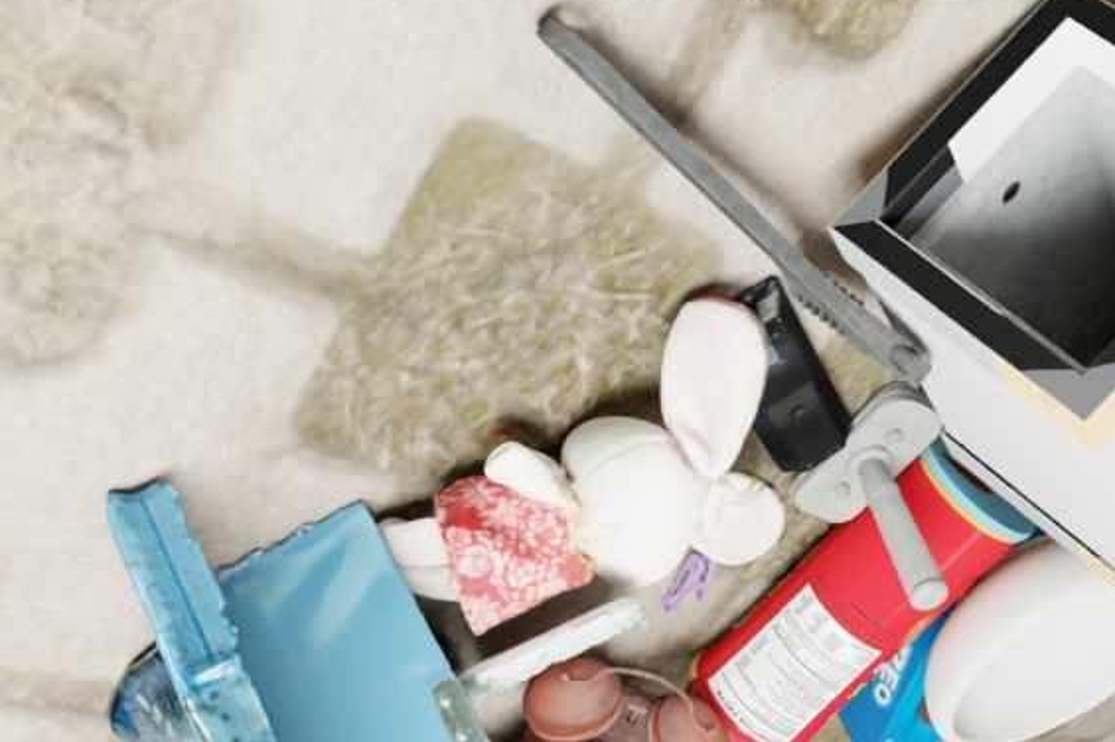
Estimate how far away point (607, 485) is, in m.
0.785
